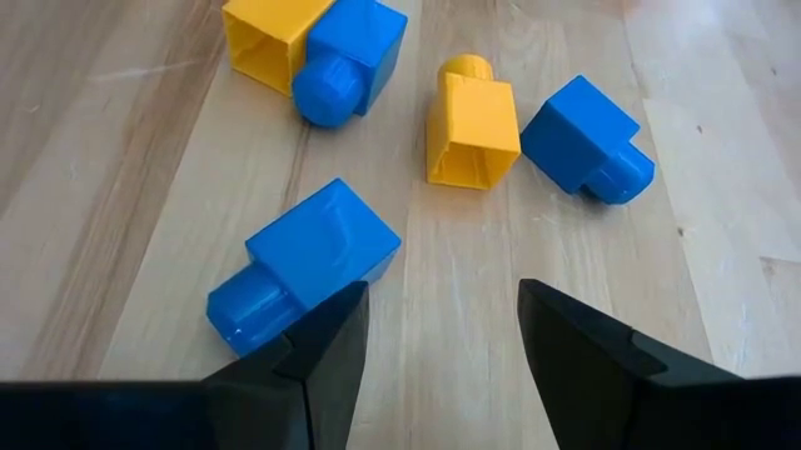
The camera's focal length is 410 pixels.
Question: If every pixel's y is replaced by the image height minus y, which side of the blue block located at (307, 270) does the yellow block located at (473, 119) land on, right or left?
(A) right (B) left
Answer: (A)

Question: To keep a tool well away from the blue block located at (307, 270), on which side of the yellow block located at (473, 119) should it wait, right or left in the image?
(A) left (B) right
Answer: (B)

